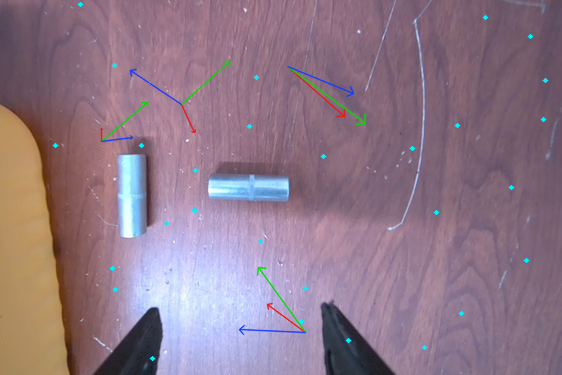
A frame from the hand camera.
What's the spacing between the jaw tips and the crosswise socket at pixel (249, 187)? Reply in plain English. 69 mm.
